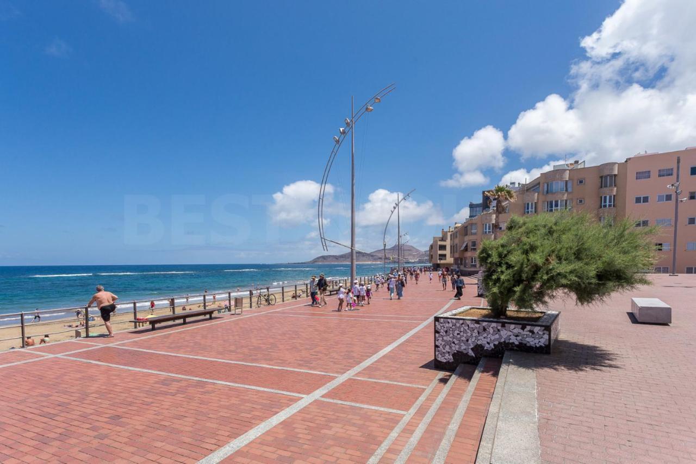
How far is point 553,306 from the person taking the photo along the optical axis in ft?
48.8

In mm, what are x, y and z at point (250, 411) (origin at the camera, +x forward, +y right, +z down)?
(5176, -1447, 2680)

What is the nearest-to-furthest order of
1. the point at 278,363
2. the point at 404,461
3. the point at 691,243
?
the point at 404,461 → the point at 278,363 → the point at 691,243

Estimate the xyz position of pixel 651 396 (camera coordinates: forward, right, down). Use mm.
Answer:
(4668, 4084, 2212)

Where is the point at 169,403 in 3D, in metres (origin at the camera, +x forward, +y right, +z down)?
(5.50, -2.83, 2.73)

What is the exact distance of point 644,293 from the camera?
2033cm

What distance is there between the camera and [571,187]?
46156mm

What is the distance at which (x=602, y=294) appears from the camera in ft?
21.3

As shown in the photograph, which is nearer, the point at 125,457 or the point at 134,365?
the point at 125,457

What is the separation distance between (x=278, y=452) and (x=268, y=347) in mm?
5340

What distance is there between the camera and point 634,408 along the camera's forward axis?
429 centimetres

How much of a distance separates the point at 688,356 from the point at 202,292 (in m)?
51.6

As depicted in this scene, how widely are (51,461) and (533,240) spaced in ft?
26.0

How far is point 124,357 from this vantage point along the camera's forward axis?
834 centimetres

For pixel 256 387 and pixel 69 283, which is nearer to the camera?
pixel 256 387

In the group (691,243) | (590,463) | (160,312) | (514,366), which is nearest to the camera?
(590,463)

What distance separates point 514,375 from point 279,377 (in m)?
4.16

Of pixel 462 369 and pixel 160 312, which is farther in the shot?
pixel 160 312

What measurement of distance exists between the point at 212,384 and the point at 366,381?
281 centimetres

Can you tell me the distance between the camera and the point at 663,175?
40719 millimetres

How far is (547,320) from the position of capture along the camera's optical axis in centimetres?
705

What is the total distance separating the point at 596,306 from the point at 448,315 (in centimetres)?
1141

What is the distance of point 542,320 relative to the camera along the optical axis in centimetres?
718
